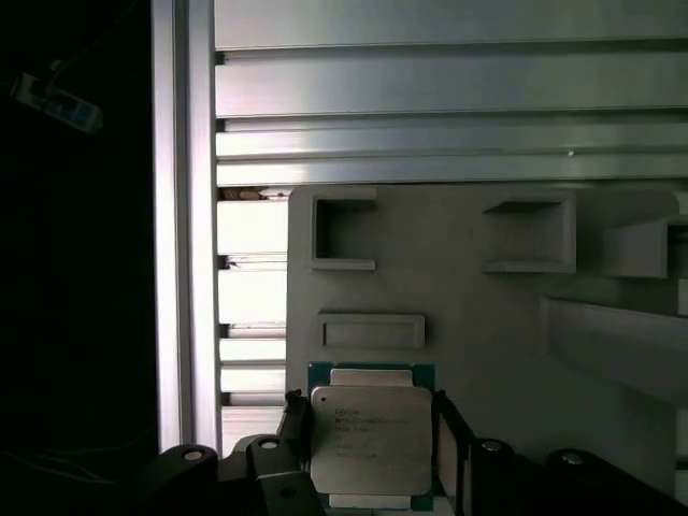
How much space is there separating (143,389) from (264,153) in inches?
40.65

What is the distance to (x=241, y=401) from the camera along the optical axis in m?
0.249

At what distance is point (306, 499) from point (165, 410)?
193 mm

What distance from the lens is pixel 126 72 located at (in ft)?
3.537

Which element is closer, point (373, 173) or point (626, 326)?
point (626, 326)

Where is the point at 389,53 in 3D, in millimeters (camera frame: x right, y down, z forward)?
(28, -123, 244)

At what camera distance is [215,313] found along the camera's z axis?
24.8cm

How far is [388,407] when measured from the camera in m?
0.147

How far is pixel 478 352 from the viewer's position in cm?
23.6

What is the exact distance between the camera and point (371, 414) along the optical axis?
0.481 feet

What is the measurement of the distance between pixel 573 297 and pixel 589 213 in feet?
0.156

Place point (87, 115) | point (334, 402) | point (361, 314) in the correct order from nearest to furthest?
point (334, 402), point (361, 314), point (87, 115)

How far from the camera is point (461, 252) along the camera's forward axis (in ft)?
0.775

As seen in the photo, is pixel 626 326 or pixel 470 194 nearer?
pixel 626 326

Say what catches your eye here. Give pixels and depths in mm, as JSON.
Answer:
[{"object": "grey holder plate", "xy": [484, 355], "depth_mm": 236}]

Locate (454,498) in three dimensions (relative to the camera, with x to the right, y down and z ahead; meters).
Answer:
(0.031, 0.064, 0.116)

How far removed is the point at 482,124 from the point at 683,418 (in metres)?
0.203

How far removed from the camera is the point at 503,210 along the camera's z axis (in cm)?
22.9
